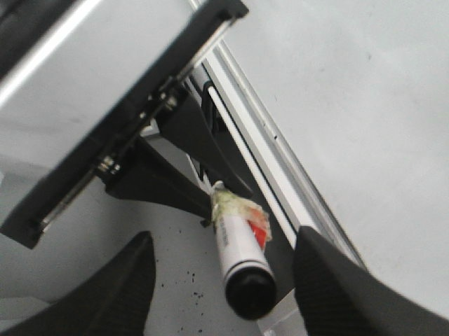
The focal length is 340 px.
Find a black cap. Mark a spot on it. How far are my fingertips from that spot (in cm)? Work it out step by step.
Where the fingertips would meet: pixel (229, 253), depth ≈ 11.7 cm
Black cap: pixel (251, 286), depth ≈ 9.6 cm
Forward = object depth − fingertip depth = 9.6 − 11.7 = -2.1 cm
Right of the fingertips ≈ 0.6 cm
Down from the fingertips ≈ 0.3 cm
Distance = √(forward² + right² + down²) = √((-2.1)² + 0.6² + 0.3²) = 2.2 cm
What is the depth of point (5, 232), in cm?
17.3
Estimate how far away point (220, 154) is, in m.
0.180
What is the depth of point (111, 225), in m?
1.190
